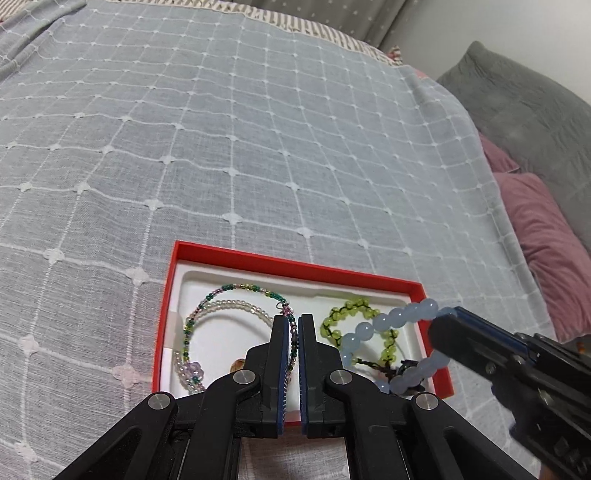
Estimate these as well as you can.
the camera and pixel (129, 120) more than 0.17 metres apart? (Y/N) -> Y.
Which would the camera see as farther away: pixel (149, 194) or pixel (250, 318)? -> Pixel (149, 194).
How far does pixel (270, 149) lie from the point of view of this shot? Round it. -> 0.34 metres.
How far away from the viewer does pixel (446, 43) sit? Round it. -> 1.23 metres.
